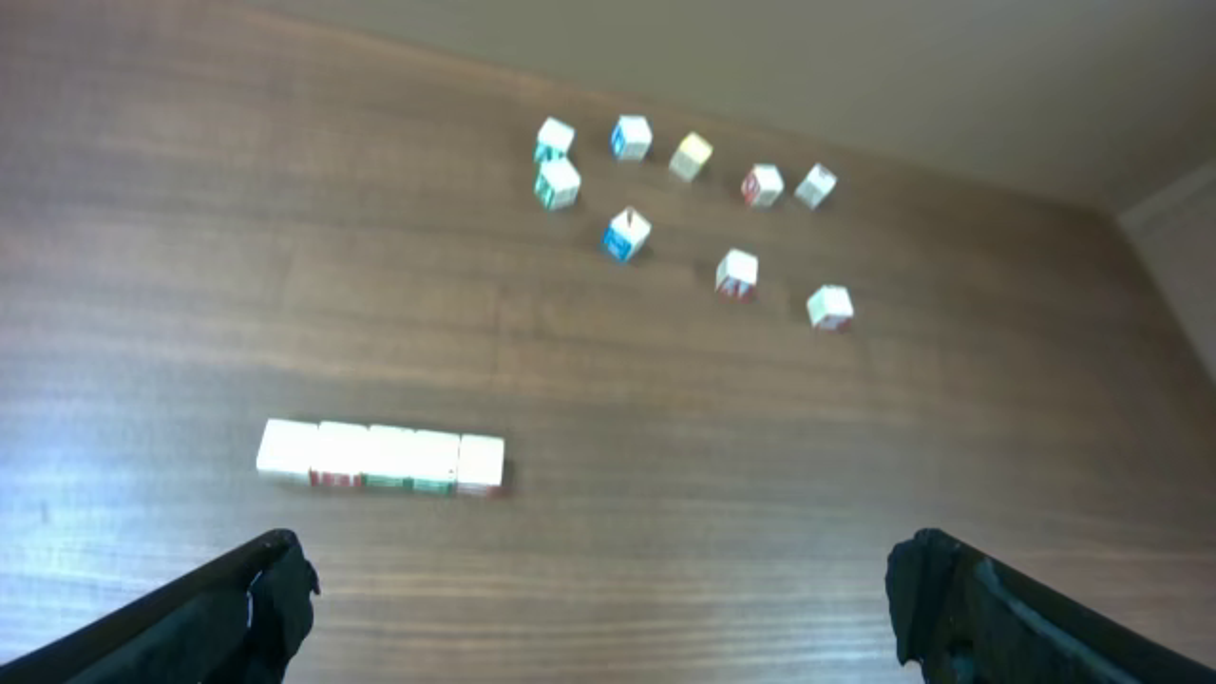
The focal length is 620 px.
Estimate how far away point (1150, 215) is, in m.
0.898
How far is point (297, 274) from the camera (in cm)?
47.0
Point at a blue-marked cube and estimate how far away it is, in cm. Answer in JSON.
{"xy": [631, 133], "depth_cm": 62.5}
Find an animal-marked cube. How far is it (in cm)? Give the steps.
Pixel: (627, 230)
Edge pixels: (611, 253), (640, 215)
Size in pixels = √((640 - 611)² + (253 - 215)²) = 48 px
Actual size ≈ 4.3 cm
Depth = focal length × actual size / size in pixels = 620 × 4.3 / 48 = 55.5 cm
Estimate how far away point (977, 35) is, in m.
0.650
